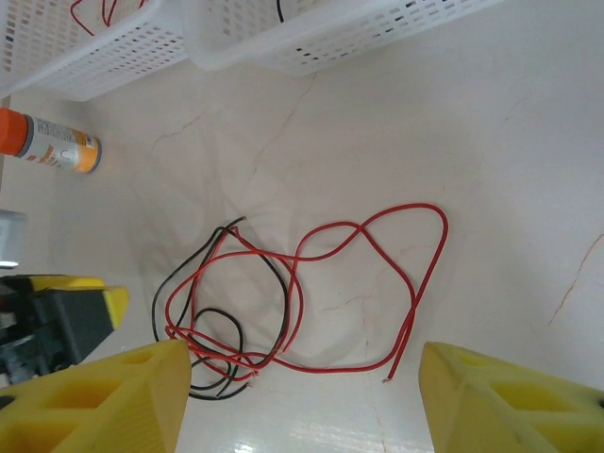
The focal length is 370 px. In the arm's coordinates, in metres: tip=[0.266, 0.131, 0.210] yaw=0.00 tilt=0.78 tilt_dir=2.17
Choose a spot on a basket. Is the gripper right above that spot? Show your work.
Basket: pixel (322, 33)
Spot straight below the gripper: (439, 312)
Gap right in the image: about -0.045 m
Gap up in the image: about 0.171 m
Image right, in the arm's axes = (cos(yaw), sin(yaw)) = (cos(0.00), sin(0.00)) = (1.000, 0.000)
Image up, in the arm's axes = (-sin(yaw), cos(yaw)) = (0.000, 1.000)
Move = gap right * image right + gap up * image up = -0.045 * (1.000, 0.000) + 0.171 * (0.000, 1.000) = (-0.045, 0.171) m
New position = tip + move = (0.266, 0.131) + (-0.045, 0.171) = (0.221, 0.302) m
Distance to move = sqrt((-0.045)^2 + 0.171^2) = 0.177 m
Lined up (within 0.02 m)? 0.177 >= 0.02, so no
